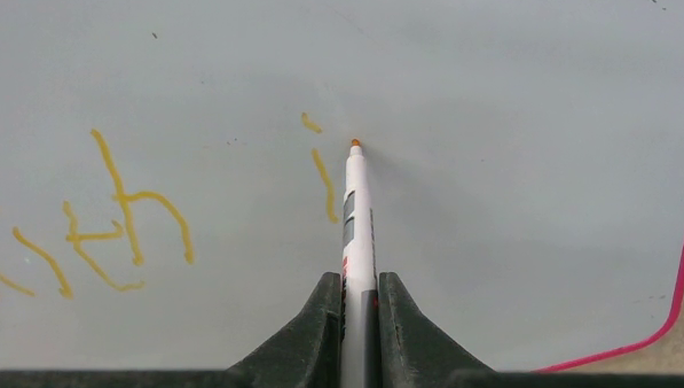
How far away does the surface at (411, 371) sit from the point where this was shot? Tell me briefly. The range from the camera to the surface at (411, 371) is 75 mm.
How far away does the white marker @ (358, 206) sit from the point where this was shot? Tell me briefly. The range from the camera to the white marker @ (358, 206) is 168 mm.
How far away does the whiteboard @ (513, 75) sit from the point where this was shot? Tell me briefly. The range from the camera to the whiteboard @ (513, 75) is 192 mm.
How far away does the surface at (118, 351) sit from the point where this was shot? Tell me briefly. The range from the camera to the surface at (118, 351) is 262 mm.
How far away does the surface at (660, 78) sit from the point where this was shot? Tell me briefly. The range from the camera to the surface at (660, 78) is 193 mm.
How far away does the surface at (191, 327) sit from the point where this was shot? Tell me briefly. The range from the camera to the surface at (191, 327) is 264 mm.
